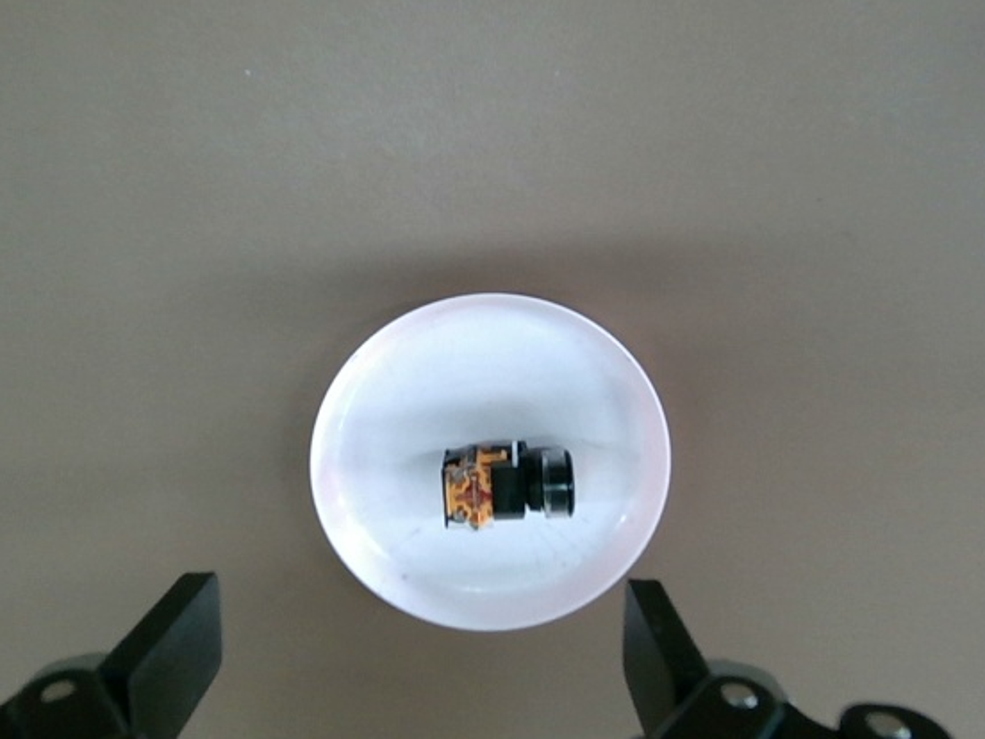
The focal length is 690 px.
Prompt: Sideways distance, fingertips to the pink plate at 418,415?
Response: Left 16mm

Prompt: Tell me whether the jaws would still fall short of the pink plate at 418,415 once pushed 100mm along their axis.
a. No
b. Yes
Response: b

